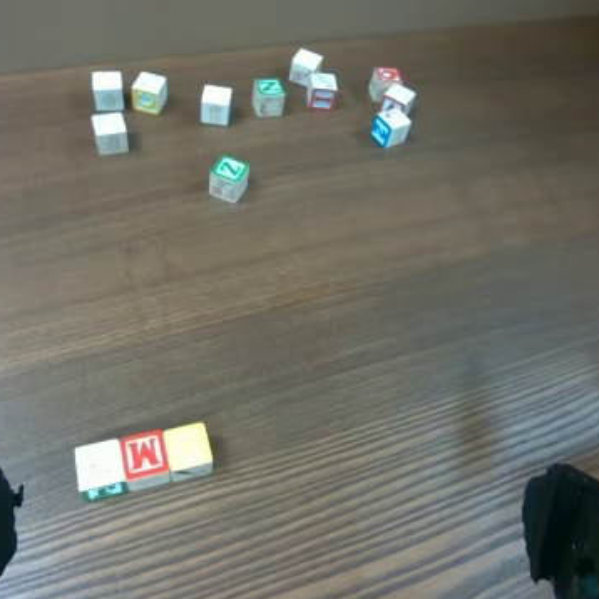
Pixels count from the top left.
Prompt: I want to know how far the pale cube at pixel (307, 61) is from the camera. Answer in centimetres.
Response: 64.3 cm.

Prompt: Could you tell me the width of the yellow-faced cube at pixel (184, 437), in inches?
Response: 1.2 in.

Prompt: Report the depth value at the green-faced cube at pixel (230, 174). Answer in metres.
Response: 0.523 m.

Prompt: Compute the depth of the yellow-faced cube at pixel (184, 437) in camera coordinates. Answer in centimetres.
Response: 38.0 cm.

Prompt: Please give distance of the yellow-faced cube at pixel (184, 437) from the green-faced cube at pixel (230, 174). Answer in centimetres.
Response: 26.1 cm.

